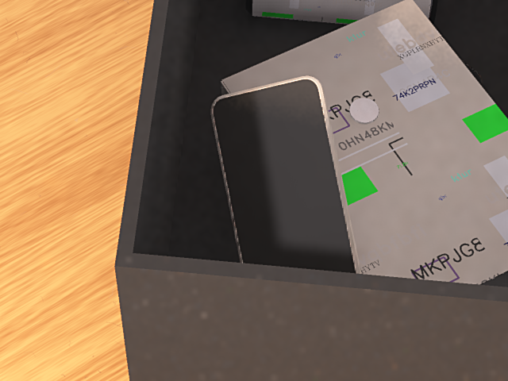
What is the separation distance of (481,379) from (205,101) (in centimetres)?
31.8

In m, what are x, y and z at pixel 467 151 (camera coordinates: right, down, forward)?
(0.135, -0.025, 0.959)

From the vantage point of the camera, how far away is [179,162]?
41.10 inches

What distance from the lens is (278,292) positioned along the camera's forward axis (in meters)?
0.777

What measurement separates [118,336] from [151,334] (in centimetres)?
15.0

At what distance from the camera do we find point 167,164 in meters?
0.937

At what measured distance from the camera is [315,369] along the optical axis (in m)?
0.864

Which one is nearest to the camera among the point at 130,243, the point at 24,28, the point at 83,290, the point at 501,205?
the point at 130,243

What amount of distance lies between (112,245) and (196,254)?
57mm

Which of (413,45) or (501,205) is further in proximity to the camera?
(413,45)

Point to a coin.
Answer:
(363,110)

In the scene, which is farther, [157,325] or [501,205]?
[501,205]

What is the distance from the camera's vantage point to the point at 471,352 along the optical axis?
0.823 meters

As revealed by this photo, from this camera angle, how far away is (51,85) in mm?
1077

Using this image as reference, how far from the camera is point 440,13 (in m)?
1.111

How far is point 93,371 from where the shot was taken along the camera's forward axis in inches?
38.34

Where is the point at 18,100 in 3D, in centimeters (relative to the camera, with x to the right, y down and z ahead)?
(-16.6, -6.4, 107.0)

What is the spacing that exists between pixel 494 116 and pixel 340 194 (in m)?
0.136
